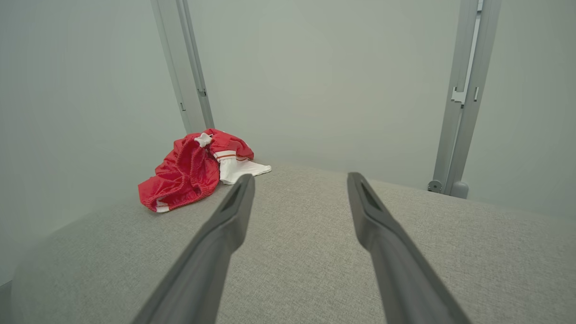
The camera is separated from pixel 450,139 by 0.618 metres.
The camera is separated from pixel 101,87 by 0.796 metres.
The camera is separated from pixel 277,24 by 0.774 metres.
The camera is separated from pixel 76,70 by 0.732 metres.
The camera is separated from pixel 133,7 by 0.830 metres.
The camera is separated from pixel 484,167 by 0.597 metres.
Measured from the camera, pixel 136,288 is 0.283 metres away.
